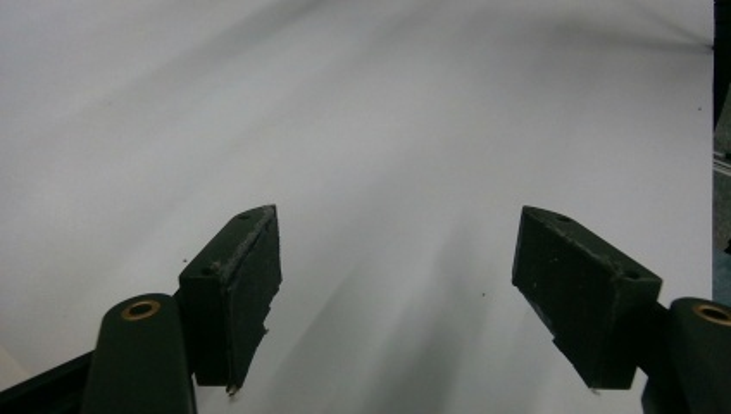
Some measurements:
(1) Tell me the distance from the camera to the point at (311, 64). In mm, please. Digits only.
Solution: 212
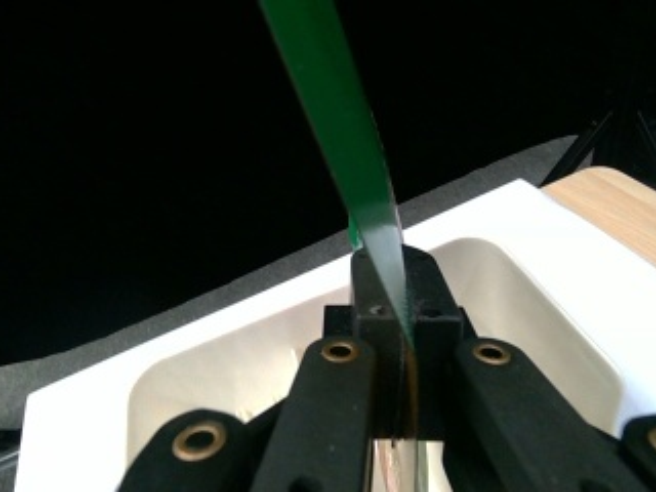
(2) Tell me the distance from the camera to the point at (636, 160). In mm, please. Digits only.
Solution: 1259
